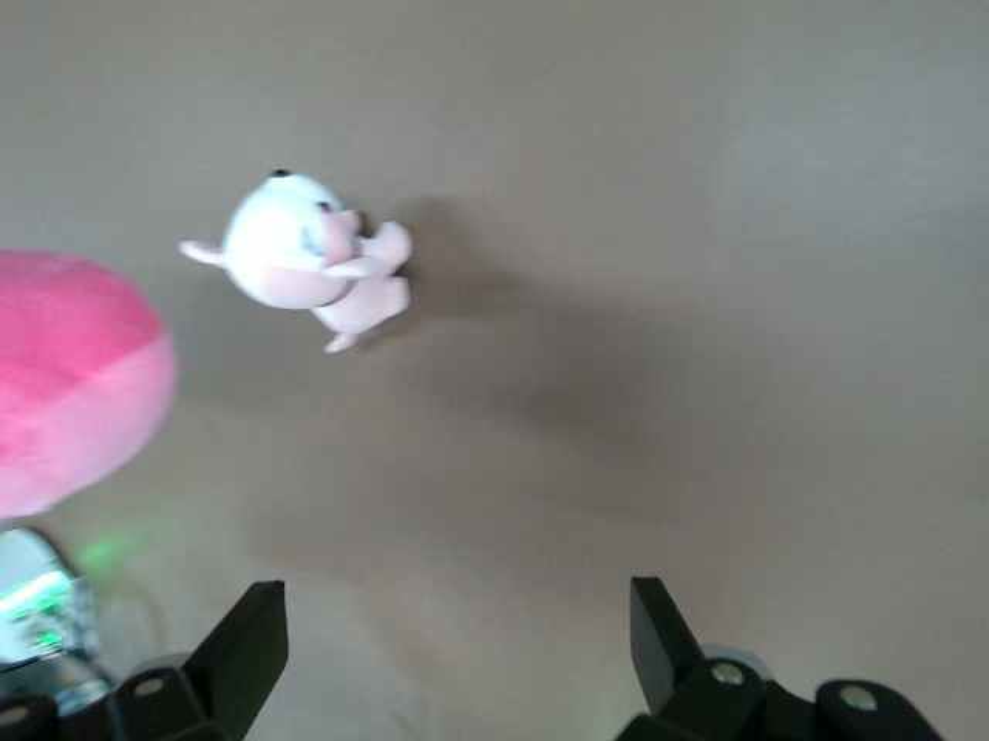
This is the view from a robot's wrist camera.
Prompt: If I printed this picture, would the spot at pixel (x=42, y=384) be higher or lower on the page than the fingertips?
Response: higher

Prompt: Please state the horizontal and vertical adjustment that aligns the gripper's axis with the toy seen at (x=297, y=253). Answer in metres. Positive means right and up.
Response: [-0.143, 0.117]

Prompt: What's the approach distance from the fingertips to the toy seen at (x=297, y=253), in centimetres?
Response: 32.1

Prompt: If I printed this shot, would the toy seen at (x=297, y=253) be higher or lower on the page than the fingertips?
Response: higher

